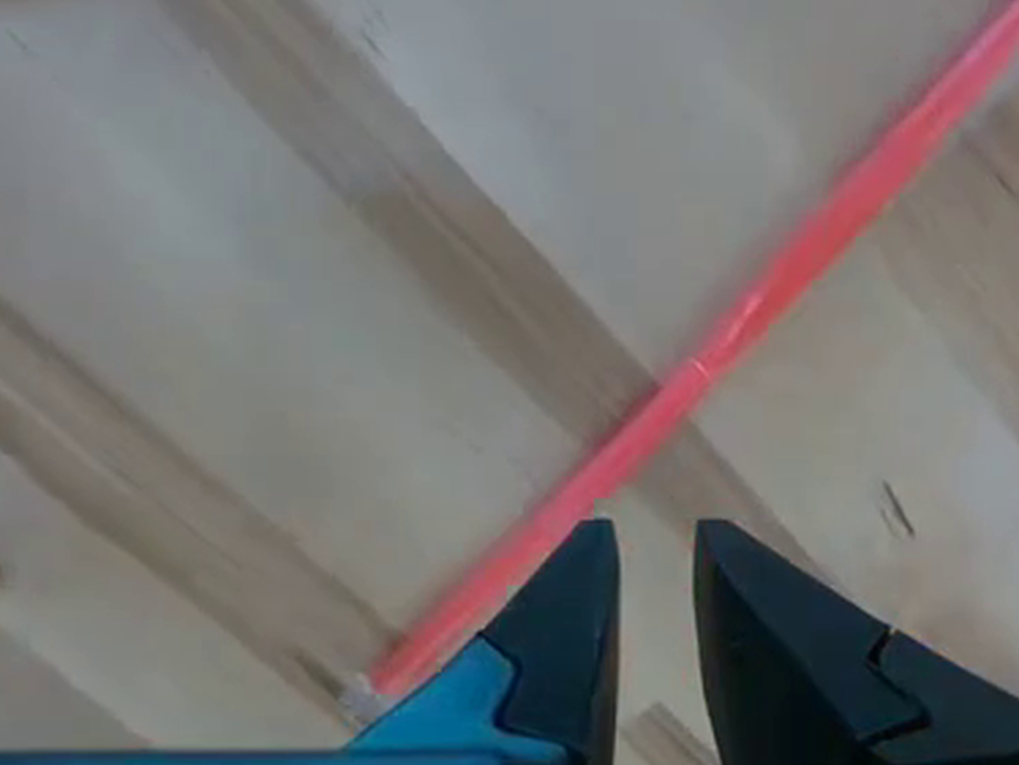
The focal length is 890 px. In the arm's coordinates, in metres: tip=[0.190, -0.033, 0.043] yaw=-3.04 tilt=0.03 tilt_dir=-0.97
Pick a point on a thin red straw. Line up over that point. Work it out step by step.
Thin red straw: at (794, 265)
Spot straight below the gripper: (651, 417)
Error right in the image ≈ 0.024 m
Error up in the image ≈ 0.028 m
Image right, in the arm's axes = (cos(yaw), sin(yaw)) = (cos(-3.04), sin(-3.04)) = (-0.995, -0.101)
Image up, in the arm's axes = (-sin(yaw), cos(yaw)) = (0.101, -0.995)
Move = error right · image right + error up · image up = 0.024 · (-0.995, -0.101) + 0.028 · (0.101, -0.995) = (-0.021, -0.030) m
Goal = tip + move = (0.190, -0.033) + (-0.021, -0.030) = (0.169, -0.063) m
Distance to move = √((-0.021)² + (-0.030)²) = 0.037 m
Lined up before the move (within 0.02 m)? 0.037 ≥ 0.02, so no
